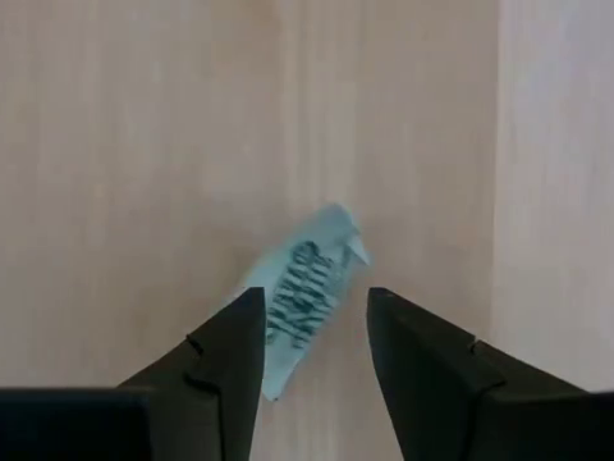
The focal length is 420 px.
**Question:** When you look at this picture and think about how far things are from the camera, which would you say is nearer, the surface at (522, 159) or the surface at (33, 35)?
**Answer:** The surface at (33, 35)

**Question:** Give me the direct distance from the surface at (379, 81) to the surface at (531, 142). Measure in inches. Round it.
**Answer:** 2 inches

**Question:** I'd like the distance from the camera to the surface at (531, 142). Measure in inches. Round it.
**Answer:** 5 inches

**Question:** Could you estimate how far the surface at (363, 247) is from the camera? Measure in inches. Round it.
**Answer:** 5 inches

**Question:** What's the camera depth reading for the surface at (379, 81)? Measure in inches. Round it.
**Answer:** 5 inches

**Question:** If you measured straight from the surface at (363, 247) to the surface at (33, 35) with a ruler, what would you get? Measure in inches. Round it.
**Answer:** 4 inches

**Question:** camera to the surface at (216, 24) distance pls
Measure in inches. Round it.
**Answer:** 5 inches

